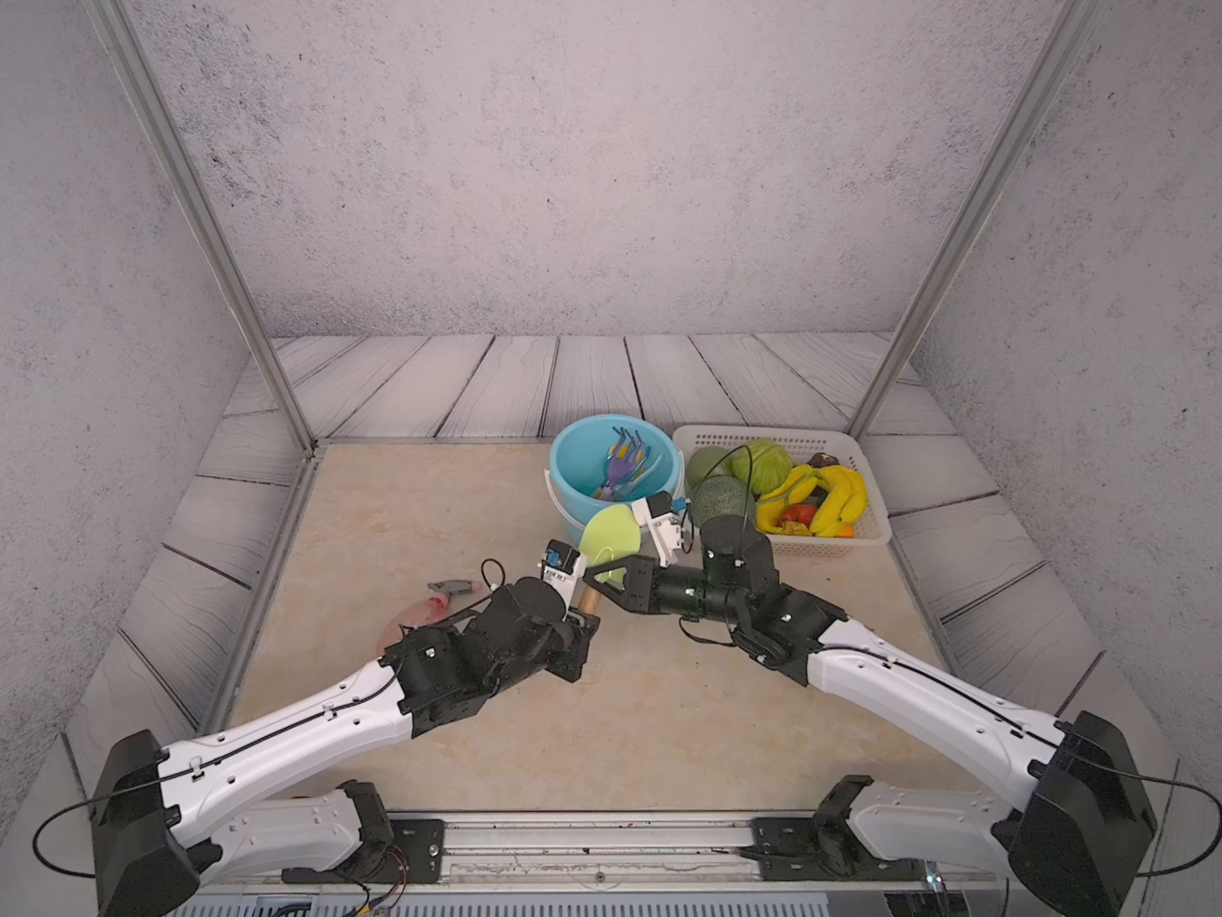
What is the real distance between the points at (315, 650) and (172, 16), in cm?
89.6
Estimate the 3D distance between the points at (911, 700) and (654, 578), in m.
0.27
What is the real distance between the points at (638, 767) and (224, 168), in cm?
106.6
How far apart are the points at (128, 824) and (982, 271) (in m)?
1.25
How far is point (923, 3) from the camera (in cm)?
72.1
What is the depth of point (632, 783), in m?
0.80
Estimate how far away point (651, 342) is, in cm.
108.9
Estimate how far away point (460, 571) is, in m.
1.03
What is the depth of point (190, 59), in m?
0.76
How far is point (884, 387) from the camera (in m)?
1.13
